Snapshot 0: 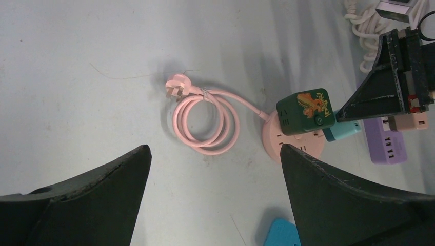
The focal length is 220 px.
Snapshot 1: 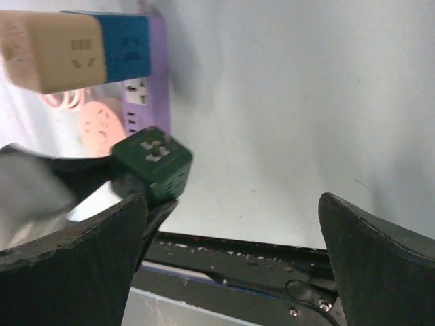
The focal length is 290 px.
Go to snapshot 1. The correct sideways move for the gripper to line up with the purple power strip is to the left.
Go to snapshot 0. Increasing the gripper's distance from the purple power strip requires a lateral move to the left.
